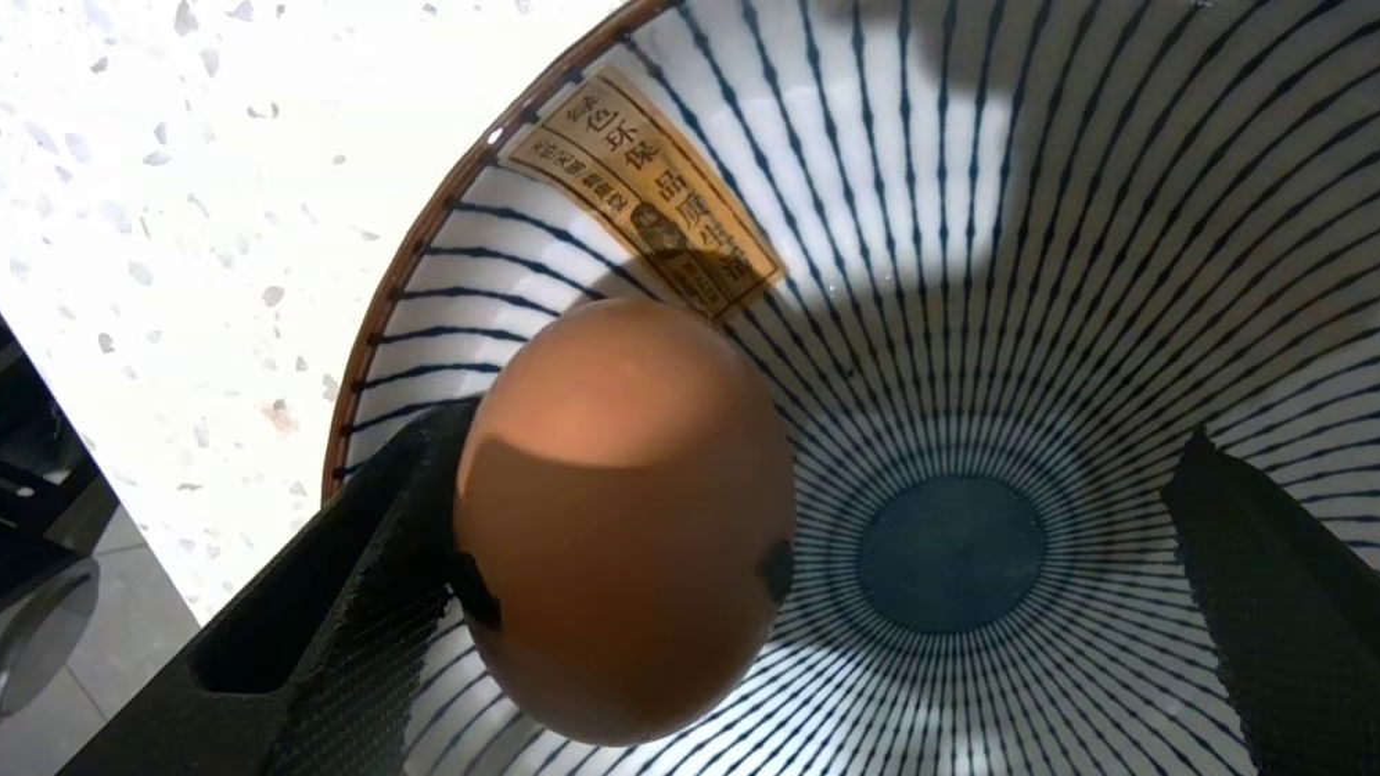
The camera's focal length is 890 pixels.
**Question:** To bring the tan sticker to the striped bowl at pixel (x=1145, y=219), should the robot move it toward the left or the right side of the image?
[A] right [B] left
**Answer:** A

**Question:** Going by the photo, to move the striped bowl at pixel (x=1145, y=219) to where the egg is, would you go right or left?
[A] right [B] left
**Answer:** B

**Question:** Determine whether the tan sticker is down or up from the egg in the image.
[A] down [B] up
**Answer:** B

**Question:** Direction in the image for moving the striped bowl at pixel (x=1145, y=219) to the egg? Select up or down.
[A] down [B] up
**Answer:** A

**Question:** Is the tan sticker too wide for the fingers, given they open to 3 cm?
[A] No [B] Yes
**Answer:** A

